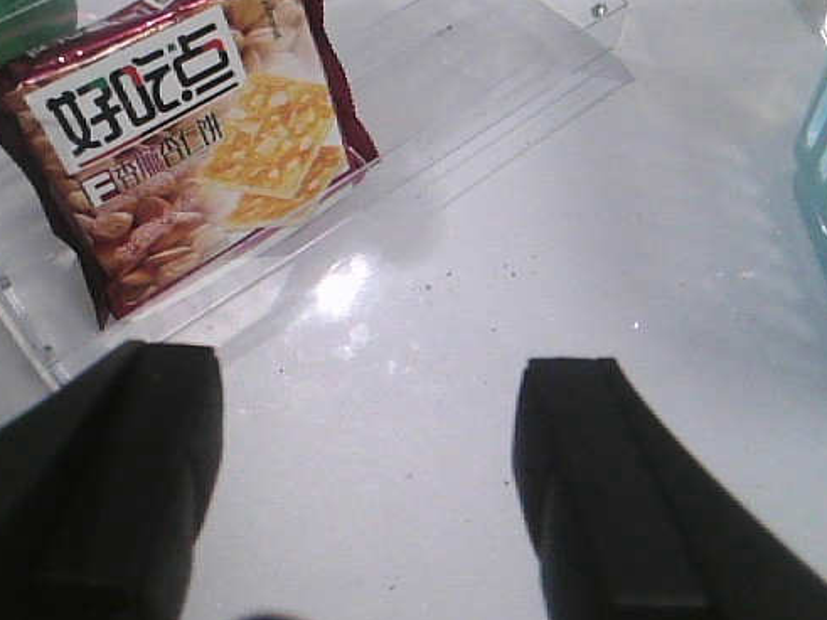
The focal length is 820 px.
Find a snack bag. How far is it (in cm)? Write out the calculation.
Position in the image: (186, 127)
Opposite edges: (41, 200), (335, 57)
Span in the image = √((335 - 41)² + (200 - 57)²) = 327 px
True span ≈ 13.6 cm
Distance = focal length · true span / span in the image = 820 · 13.6 / 327 = 34.1 cm
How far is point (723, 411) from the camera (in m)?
0.347
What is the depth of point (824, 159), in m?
0.381
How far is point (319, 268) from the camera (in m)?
0.389
